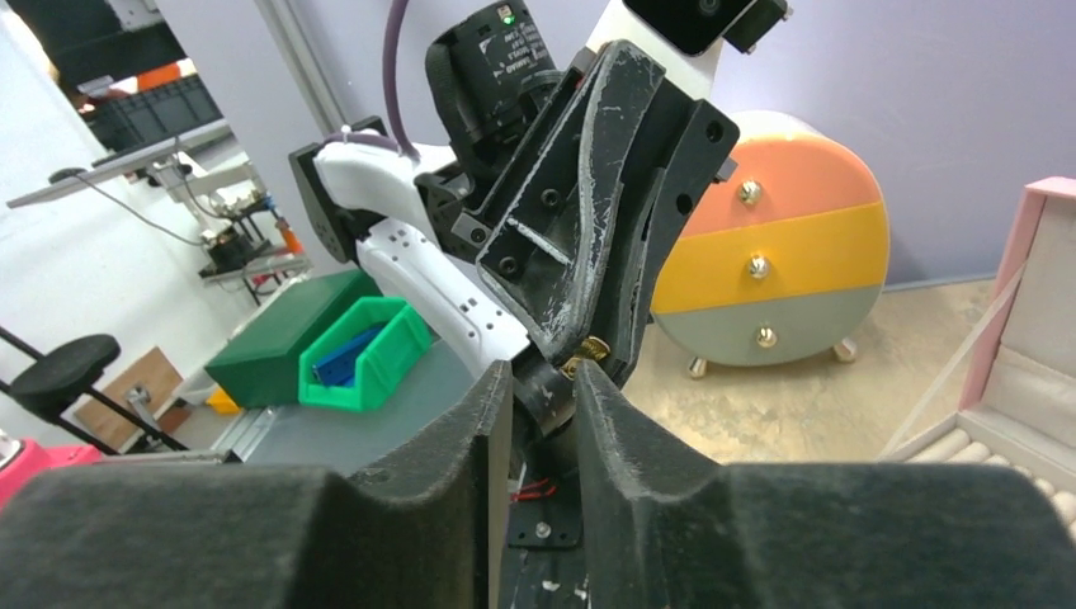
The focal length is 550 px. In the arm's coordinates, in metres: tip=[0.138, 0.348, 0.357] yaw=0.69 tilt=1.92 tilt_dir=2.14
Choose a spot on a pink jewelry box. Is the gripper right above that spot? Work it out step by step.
Pink jewelry box: at (1010, 425)
Going straight down, the gripper lands at: (542, 369)
Gap right in the image ≈ 0.258 m
Gap up in the image ≈ 0.163 m (as if seen from straight overhead; perspective puts the point's pixel below the landing spot)
Image right, in the arm's axes = (cos(yaw), sin(yaw)) = (cos(0.69), sin(0.69)) = (0.771, 0.637)
Image up, in the arm's axes = (-sin(yaw), cos(yaw)) = (-0.637, 0.771)
Move = gap right × image right + gap up × image up = 0.258 × (0.771, 0.637) + 0.163 × (-0.637, 0.771) = (0.095, 0.290) m
Goal = tip + move = (0.138, 0.348) + (0.095, 0.290) = (0.233, 0.638) m
Length of the move = √(0.095² + 0.290²) = 0.305 m
Lined up (within 0.02 m)? 0.305 ≥ 0.02, so no
